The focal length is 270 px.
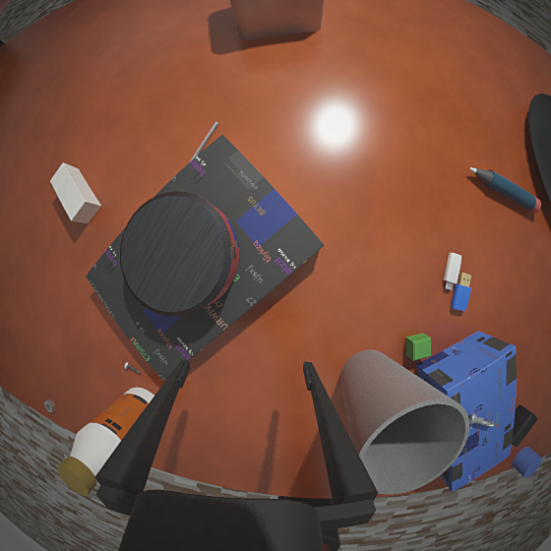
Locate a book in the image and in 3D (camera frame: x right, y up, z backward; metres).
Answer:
(259, 264), at (-0.012, 0.008, -0.198)

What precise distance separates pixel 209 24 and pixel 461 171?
32.7 cm

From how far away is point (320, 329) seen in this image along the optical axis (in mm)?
225

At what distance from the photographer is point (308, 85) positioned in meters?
0.212

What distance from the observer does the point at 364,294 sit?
0.726ft

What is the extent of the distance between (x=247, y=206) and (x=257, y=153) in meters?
0.059

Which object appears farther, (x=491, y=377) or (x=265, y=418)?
(x=265, y=418)

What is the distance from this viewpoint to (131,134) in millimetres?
222

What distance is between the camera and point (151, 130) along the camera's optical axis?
221 mm

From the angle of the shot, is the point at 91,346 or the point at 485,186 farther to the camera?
the point at 91,346

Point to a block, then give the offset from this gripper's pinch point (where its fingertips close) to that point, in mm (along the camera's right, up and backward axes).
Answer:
[418, 346], offset (142, -7, -48)

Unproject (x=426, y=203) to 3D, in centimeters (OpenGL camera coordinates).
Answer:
(13.9, 6.6, -21.4)

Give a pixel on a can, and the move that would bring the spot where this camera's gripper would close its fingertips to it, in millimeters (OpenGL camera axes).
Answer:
(178,254), offset (-44, 69, -9)

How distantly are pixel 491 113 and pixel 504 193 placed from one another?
0.107 meters

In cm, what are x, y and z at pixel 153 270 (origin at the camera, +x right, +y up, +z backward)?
(-8.1, 0.4, -16.6)

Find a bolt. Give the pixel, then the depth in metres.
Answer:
[128, 366], 0.232 metres

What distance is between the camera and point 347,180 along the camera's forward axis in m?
0.216

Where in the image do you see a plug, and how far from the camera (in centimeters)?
(452, 270), 20.8 centimeters

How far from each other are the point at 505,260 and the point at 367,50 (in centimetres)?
26.8

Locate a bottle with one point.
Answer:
(101, 440)

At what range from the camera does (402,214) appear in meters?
0.215

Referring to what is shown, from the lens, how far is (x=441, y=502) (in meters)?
0.923
